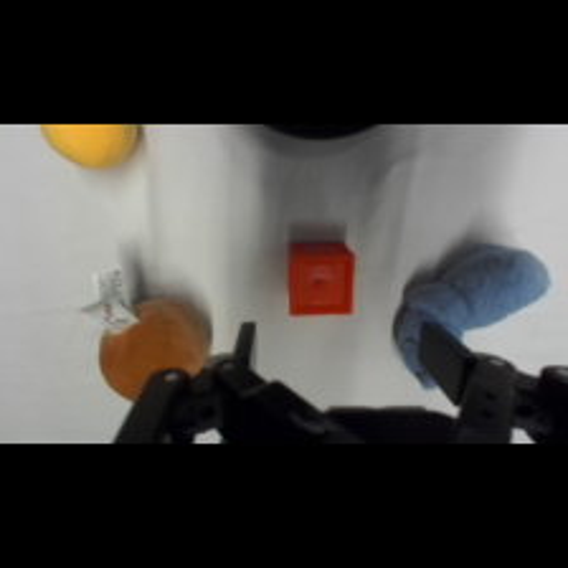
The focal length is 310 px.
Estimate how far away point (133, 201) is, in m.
0.300
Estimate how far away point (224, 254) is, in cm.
31.7
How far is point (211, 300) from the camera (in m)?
0.334
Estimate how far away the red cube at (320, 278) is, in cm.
27.4
